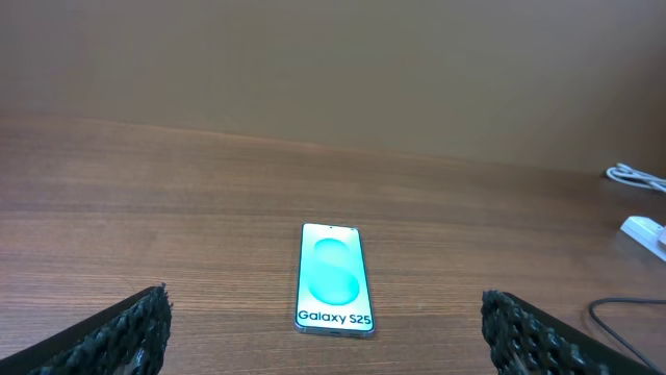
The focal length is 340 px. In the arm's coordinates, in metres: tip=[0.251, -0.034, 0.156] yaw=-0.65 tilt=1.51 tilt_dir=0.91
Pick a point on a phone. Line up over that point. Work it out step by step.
Phone: at (333, 278)
Where the gripper would land: below the image
Offset right in the image ≈ 0.031 m
Offset up in the image ≈ 0.183 m
Image right, in the arm's axes = (cos(yaw), sin(yaw)) = (cos(-0.65), sin(-0.65)) = (0.796, -0.605)
Image up, in the arm's axes = (-sin(yaw), cos(yaw)) = (0.605, 0.796)
Move = offset right · image right + offset up · image up = 0.031 · (0.796, -0.605) + 0.183 · (0.605, 0.796) = (0.135, 0.127) m
New position = tip + move = (0.251, -0.034) + (0.135, 0.127) = (0.386, 0.093) m
Length of the move = √(0.135² + 0.127²) = 0.185 m
Lined up before moving (within 0.02 m)? 0.185 ≥ 0.02, so no
